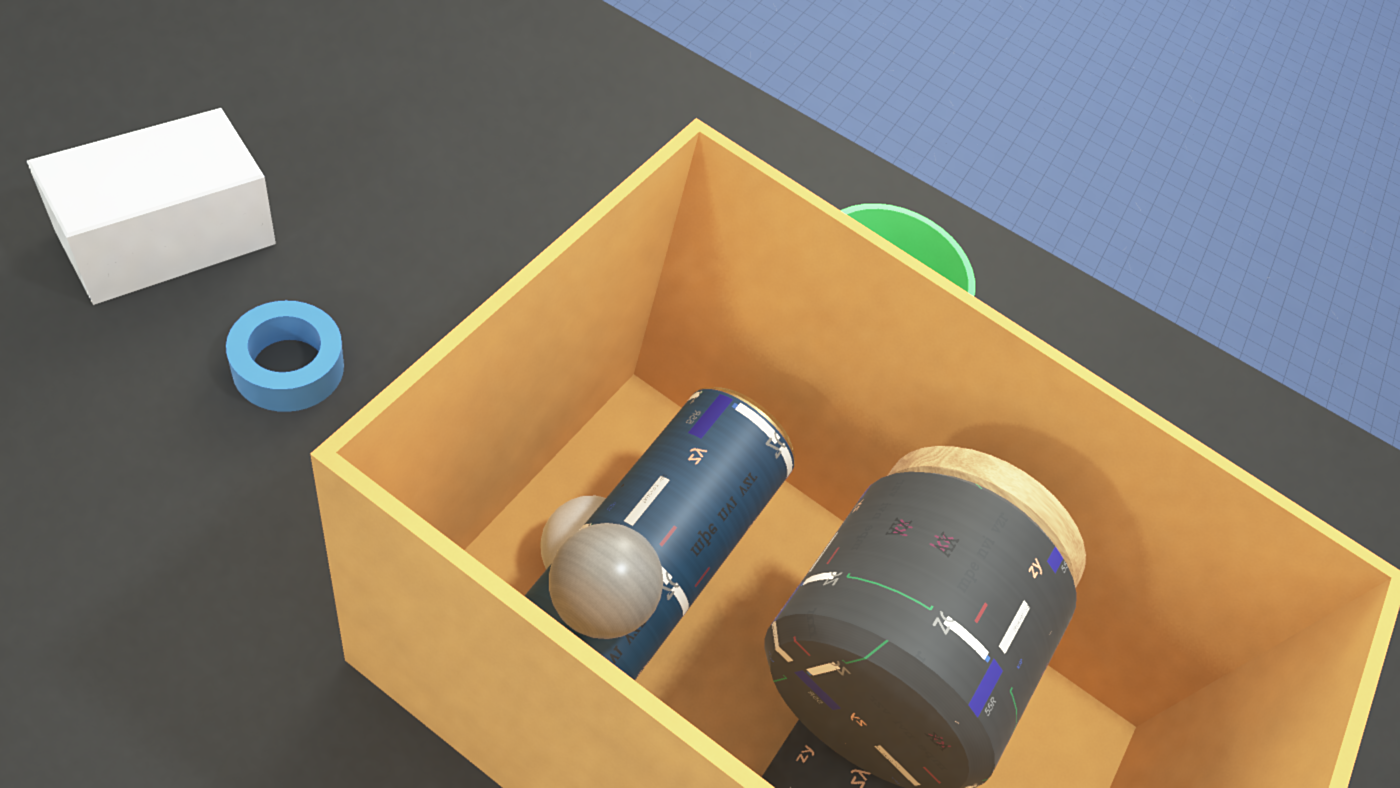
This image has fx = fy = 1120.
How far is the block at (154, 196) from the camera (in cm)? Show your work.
Actual size: about 6.8 cm
Edge pixels: (133, 132), (180, 274)
Size in the image = sqrt((180 - 133)^2 + (274 - 132)^2) = 150 px
Distance from the camera = focal length * actual size / size in the image = 1120 * 6.8 / 150 = 50.8 cm
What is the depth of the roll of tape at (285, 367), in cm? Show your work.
Actual size: about 5.4 cm
Edge pixels: (278, 301), (291, 410)
Size in the image = sqrt((291 - 278)^2 + (410 - 301)^2) = 110 px
Distance from the camera = focal length * actual size / size in the image = 1120 * 5.4 / 110 = 55.0 cm
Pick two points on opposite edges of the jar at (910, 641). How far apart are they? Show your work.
Actual size: about 11.8 cm
Edge pixels: (850, 760), (1003, 461)
Size in the image = sqrt((1003 - 850)^2 + (760 - 461)^2) = 336 px
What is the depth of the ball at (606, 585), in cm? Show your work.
Actual size: about 3.9 cm
Edge pixels: (606, 523), (606, 638)
Size in the image = 638 - 523 = 115 px
Distance from the camera = focal length * actual size / size in the image = 1120 * 3.9 / 115 = 38.0 cm
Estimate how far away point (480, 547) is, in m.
0.50
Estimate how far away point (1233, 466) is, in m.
0.39
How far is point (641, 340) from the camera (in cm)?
53.9
